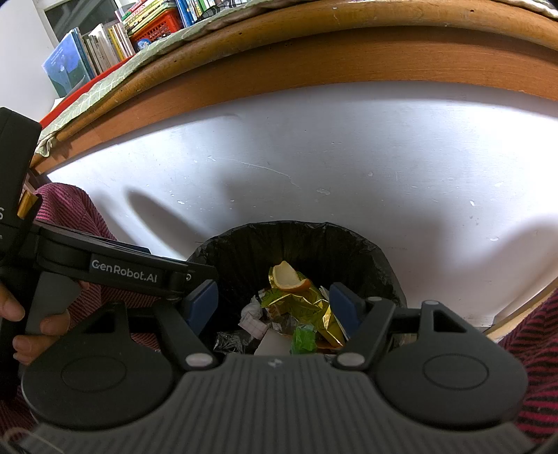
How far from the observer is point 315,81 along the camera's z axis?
17.3 centimetres

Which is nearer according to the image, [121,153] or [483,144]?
[483,144]

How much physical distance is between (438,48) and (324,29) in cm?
7.6

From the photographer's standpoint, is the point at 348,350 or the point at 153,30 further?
the point at 153,30

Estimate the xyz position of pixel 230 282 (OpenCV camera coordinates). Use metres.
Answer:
(-0.075, 0.094, 0.407)

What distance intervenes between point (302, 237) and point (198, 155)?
18.0cm

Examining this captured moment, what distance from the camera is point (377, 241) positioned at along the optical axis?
1.093 feet

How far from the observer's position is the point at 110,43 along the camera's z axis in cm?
59.8

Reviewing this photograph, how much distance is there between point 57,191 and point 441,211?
526mm

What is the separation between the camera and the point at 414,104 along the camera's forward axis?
0.590 ft

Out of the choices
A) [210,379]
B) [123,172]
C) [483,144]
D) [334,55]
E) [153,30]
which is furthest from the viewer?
[153,30]

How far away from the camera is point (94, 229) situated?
0.31 metres

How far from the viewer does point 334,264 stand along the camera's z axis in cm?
35.4

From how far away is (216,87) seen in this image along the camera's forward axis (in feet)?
0.67

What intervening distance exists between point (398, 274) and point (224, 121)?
33.1cm

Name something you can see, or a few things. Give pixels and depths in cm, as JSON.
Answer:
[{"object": "red basket", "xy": [156, 24], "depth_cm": 62.9}]

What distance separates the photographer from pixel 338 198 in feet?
0.98

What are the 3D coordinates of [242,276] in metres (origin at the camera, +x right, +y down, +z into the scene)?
(-0.055, 0.085, 0.413)
